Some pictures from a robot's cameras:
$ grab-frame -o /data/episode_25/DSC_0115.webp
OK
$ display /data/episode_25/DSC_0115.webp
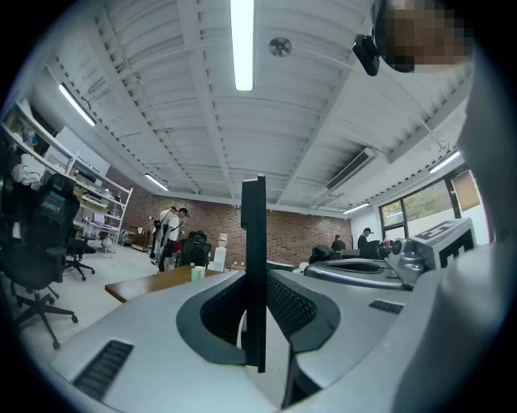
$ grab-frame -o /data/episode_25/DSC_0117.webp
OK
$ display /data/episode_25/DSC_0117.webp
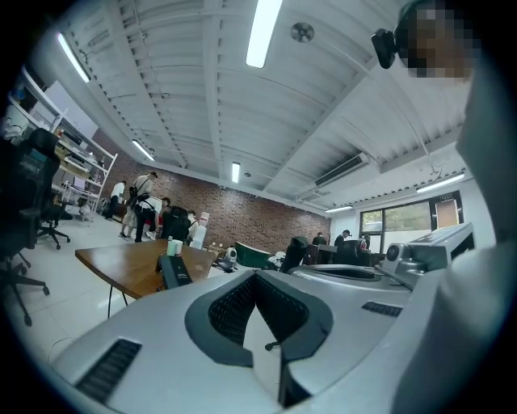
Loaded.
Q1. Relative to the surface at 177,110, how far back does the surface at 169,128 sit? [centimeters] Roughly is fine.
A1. 49 cm

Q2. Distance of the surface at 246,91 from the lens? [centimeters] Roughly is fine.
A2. 145 cm

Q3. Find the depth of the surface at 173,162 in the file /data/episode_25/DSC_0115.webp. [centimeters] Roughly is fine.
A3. 280 cm

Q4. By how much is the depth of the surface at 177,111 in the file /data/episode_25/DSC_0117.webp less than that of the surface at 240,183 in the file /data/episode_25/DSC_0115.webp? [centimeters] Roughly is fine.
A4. 169 cm

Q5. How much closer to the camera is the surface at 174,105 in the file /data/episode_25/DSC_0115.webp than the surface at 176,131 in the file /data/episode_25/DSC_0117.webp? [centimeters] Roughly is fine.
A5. 92 cm

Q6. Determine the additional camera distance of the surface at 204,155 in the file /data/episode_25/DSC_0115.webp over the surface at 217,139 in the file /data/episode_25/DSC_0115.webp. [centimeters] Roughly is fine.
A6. 57 cm

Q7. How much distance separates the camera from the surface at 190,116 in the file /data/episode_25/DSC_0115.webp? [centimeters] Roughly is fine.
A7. 168 cm

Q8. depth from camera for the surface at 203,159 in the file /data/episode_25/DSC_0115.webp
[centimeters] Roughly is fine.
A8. 269 cm

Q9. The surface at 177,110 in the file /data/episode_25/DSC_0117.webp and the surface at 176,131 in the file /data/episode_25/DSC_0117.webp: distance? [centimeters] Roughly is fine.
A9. 70 cm

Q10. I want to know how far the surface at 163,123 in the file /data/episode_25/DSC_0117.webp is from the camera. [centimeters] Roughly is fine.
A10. 214 cm

